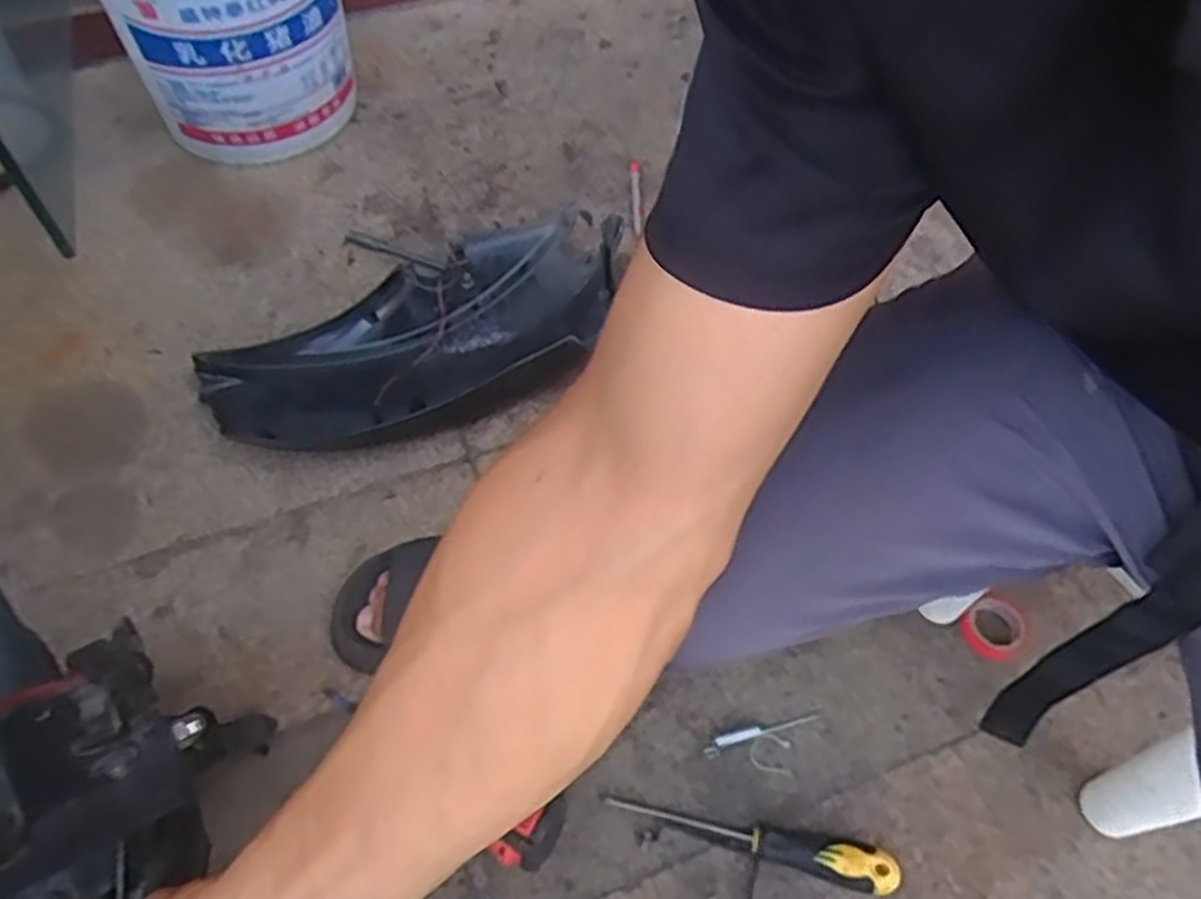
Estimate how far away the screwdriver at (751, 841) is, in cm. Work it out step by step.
Opposite edges: (603, 796), (901, 884)
Physical span across the view ≈ 23.8 cm
Span in the image = √((901 − 603)² + (884 − 796)²) = 311 px
Focal length ≈ 870 px
Depth = focal length × physical span / span in the image = 870 × 23.8 / 311 = 66.6 cm
